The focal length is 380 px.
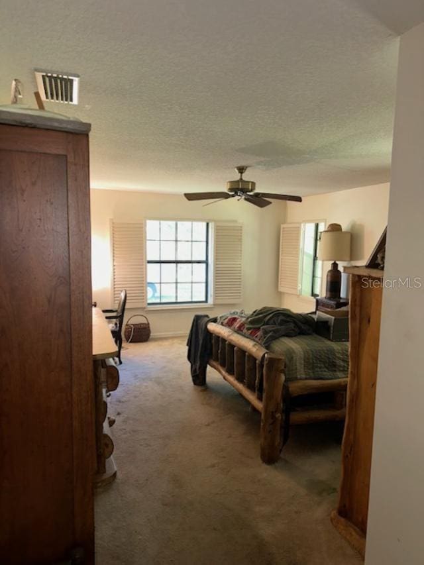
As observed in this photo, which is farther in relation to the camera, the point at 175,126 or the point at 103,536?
the point at 175,126

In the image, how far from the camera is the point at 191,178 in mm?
4730

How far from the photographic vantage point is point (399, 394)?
1.51 metres

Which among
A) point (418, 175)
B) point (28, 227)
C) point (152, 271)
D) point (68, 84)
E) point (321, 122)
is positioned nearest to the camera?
point (28, 227)

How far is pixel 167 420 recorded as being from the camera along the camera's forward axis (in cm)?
350

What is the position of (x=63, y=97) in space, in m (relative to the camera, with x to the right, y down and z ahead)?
(-0.85, -1.06, 2.15)

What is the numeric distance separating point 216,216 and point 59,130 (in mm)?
5520

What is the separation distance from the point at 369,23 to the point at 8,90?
192 centimetres

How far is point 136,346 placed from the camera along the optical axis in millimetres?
5887

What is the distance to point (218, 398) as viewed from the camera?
13.2 ft

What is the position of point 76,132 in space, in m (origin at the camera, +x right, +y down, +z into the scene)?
(-0.40, -0.44, 1.12)

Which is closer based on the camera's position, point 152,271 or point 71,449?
point 71,449

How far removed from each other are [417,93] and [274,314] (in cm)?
235

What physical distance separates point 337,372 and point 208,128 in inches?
85.7

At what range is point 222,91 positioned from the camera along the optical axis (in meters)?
2.04

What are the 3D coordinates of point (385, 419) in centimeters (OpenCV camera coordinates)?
(73, 58, 158)

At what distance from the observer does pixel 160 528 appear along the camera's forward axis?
2195mm

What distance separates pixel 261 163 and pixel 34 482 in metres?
3.35

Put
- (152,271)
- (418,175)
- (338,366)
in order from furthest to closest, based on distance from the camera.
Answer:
1. (152,271)
2. (338,366)
3. (418,175)

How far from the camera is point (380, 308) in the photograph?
76.8 inches

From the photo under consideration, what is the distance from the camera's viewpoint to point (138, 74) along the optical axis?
186cm

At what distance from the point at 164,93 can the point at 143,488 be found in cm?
250
